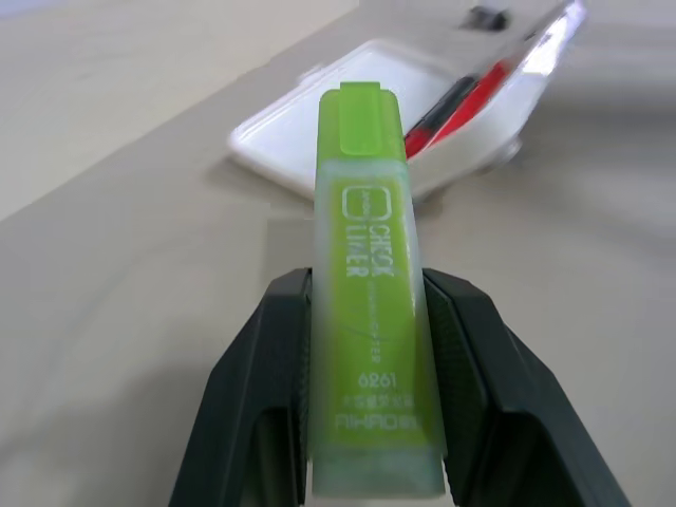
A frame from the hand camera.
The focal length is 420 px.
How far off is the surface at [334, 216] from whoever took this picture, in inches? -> 3.7
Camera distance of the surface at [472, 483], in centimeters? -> 6.5
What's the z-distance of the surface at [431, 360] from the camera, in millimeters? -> 76
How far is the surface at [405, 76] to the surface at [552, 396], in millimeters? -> 238
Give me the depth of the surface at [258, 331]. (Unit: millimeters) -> 69
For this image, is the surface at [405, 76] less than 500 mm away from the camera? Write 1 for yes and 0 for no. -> 1
